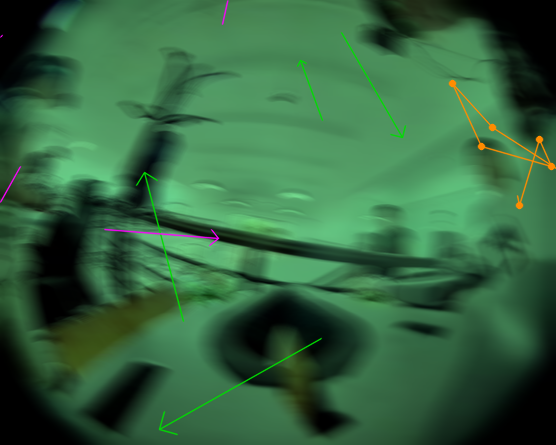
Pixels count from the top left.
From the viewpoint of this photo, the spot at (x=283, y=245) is 65.7 centimetres away.
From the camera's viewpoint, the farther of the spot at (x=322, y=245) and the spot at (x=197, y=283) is the spot at (x=322, y=245).
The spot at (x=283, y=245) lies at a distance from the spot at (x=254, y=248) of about 15.1 centimetres.
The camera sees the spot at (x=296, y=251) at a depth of 65.7 centimetres.
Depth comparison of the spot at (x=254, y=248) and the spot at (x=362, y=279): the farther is the spot at (x=254, y=248).
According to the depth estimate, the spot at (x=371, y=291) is 44.5 centimetres from the camera.
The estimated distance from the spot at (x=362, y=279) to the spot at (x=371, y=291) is 6.7 centimetres.
